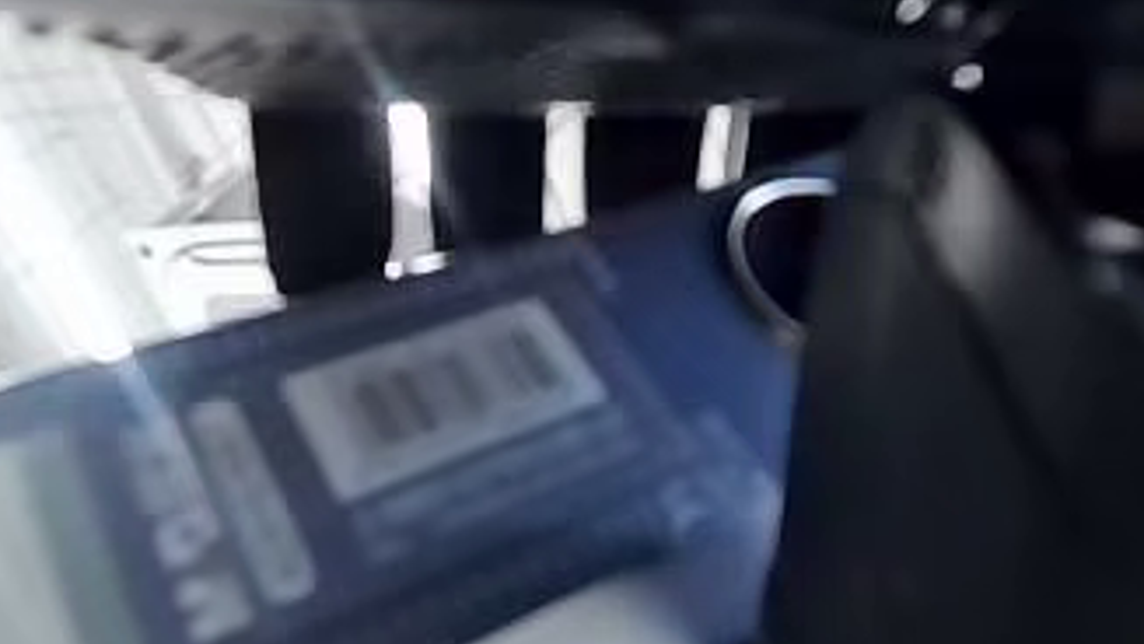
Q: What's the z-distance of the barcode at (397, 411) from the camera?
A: Roughly 8.2 cm from the viewpoint.
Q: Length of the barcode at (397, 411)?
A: Best guess, 2.3 cm.
